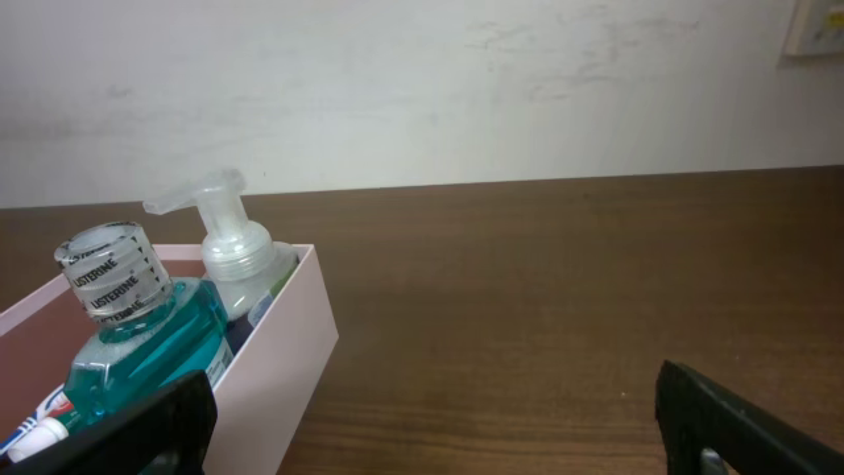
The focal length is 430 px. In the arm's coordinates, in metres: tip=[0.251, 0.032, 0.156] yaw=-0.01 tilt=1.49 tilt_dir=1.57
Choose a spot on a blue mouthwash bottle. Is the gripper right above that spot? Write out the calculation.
Blue mouthwash bottle: pixel (156, 314)
Where the gripper would land: below the picture
Error right in the picture ≈ -0.118 m
Error up in the picture ≈ 0.078 m
Picture right, in the arm's axes = (cos(yaw), sin(yaw)) = (cos(-0.01), sin(-0.01)) = (1.000, -0.010)
Picture up, in the arm's axes = (-sin(yaw), cos(yaw)) = (0.010, 1.000)
Move = error right × picture right + error up × picture up = -0.118 × (1.000, -0.010) + 0.078 × (0.010, 1.000) = (-0.117, 0.079) m
Target = tip + move = (0.251, 0.032) + (-0.117, 0.079) = (0.134, 0.111) m
Distance to move = √((-0.117)² + 0.079²) = 0.141 m
Lined up (within 0.02 m)? 0.141 ≥ 0.02, so no
